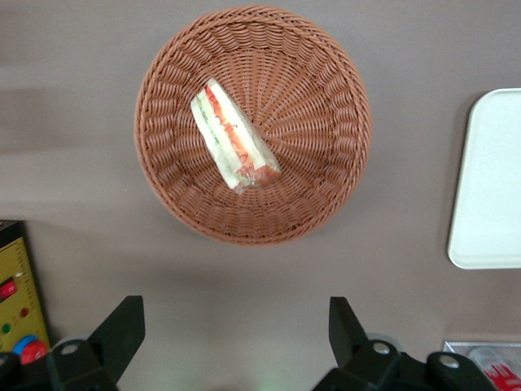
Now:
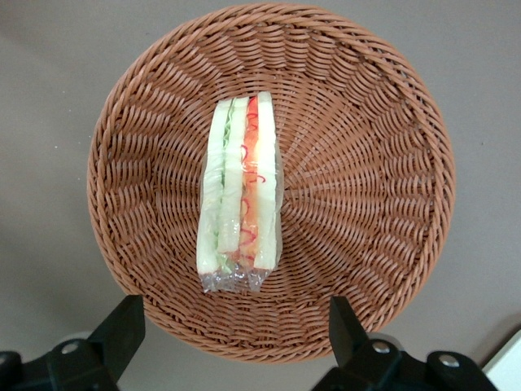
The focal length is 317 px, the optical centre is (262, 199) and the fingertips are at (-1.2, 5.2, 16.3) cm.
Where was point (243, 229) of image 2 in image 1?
[240, 156]
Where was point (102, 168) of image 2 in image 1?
[157, 179]
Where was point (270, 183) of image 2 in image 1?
[240, 125]
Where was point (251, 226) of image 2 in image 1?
[242, 150]
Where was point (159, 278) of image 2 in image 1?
[226, 221]
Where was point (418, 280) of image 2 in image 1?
[361, 162]
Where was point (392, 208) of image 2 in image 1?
[337, 117]
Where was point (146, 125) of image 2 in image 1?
[162, 142]
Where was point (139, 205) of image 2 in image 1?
[189, 190]
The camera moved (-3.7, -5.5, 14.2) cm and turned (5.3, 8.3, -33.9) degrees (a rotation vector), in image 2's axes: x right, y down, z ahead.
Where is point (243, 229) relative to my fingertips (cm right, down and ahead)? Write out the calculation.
In image 1: (240, 156)
Lens distortion: small
With the camera's turn undone = (240, 156) rotated by (-5.3, -8.3, 33.9) degrees = (216, 165)
Parallax in y = 165 - 229 = -64 px
Pixels from centre = 165 - 199 = -34 px
Depth = (focal length * move down - pixels from centre * move ahead) / parallax = (317 * (-5.5) - (-34) * 14.2) / (-64) = (-1743.5 - (-482.8)) / (-64) = -1260.7 / (-64) = 19.7 cm
Right of the camera = (x - centre x) * depth / focal length = (243 - 262) * 19.7 / 317 = -1.2 cm
Down from the camera = (y - centre y) * depth / focal length = (229 - 199) * 19.7 / 317 = 1.9 cm
Offset = (right, down, depth) - fingertips = (-1.2, 1.9, 19.7) - (-1.2, 5.2, 16.3) = (0.0, -3.3, 3.4) cm
Between the fingers? no
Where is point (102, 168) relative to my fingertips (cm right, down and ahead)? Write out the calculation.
In image 1: (157, 179)
Lens distortion: small
With the camera's turn undone = (157, 179) rotated by (-5.3, -8.3, 33.9) degrees = (130, 135)
Parallax in y = 135 - 168 = -33 px
Pixels from centre = 135 - 199 = -64 px
Depth = (focal length * move down - pixels from centre * move ahead) / parallax = (317 * (-5.5) - (-64) * 14.2) / (-33) = (-1743.5 - (-908.8)) / (-33) = -834.7 / (-33) = 25.3 cm
Right of the camera = (x - centre x) * depth / focal length = (102 - 262) * 25.3 / 317 = -12.8 cm
Down from the camera = (y - centre y) * depth / focal length = (168 - 199) * 25.3 / 317 = -2.5 cm
Offset = (right, down, depth) - fingertips = (-12.8, -2.5, 25.3) - (-1.2, 5.2, 16.3) = (-11.6, -7.7, 9.0) cm
Between the fingers? no
